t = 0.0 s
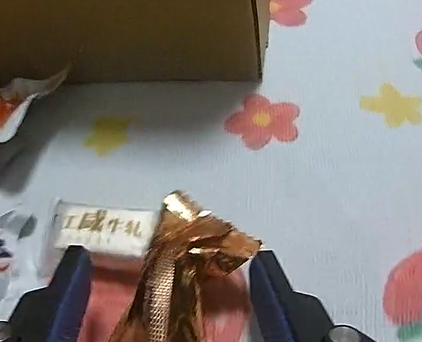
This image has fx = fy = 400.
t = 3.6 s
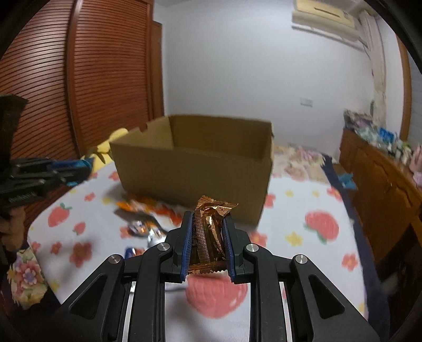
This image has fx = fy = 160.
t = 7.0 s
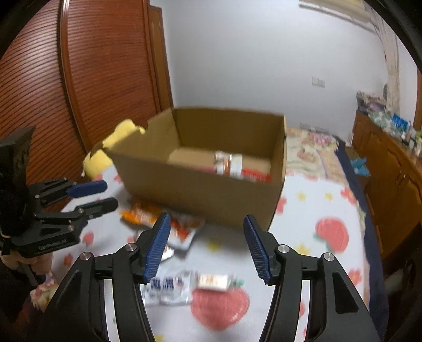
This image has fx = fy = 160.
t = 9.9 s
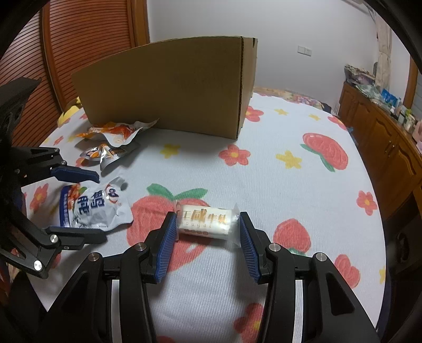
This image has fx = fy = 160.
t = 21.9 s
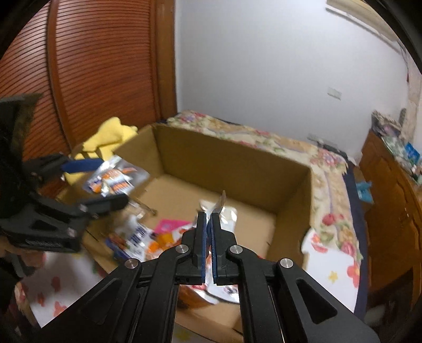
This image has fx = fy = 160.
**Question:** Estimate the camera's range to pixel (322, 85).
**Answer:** Approximately 46.7 inches.

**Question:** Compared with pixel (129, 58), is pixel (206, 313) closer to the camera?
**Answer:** Yes.

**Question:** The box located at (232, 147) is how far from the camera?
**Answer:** Approximately 10.0 inches.

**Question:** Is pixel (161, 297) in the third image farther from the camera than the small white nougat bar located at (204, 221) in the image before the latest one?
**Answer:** Yes.

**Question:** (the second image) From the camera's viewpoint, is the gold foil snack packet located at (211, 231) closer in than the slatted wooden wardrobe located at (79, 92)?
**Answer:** Yes.

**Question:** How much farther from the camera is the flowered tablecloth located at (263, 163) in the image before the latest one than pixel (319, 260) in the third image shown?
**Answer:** 4.1 inches.

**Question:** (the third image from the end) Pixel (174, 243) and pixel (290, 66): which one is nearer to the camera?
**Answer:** Pixel (174, 243).

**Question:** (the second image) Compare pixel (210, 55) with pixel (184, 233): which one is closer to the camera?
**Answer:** Pixel (184, 233).

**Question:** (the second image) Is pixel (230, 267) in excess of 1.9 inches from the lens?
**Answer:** Yes.

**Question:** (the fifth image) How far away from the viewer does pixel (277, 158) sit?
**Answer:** Approximately 8.9 inches.

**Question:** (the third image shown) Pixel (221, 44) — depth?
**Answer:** Approximately 58.4 inches.

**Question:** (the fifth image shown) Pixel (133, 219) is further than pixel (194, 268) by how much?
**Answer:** Approximately 7.0 inches.

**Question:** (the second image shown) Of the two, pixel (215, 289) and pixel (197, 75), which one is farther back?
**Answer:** Pixel (197, 75).

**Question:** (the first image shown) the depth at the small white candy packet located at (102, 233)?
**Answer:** Approximately 5.6 inches.

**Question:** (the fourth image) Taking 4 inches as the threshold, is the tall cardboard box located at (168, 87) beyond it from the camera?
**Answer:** Yes.

